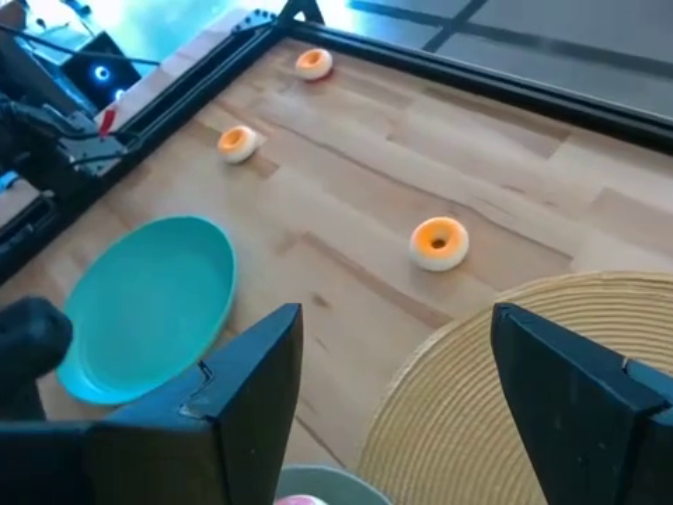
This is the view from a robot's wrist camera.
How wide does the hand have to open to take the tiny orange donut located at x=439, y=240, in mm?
About 48 mm
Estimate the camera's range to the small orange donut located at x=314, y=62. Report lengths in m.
About 0.591 m
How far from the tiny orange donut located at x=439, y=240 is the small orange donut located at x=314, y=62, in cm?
About 33.6 cm
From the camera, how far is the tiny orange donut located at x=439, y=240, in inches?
About 15.3 in
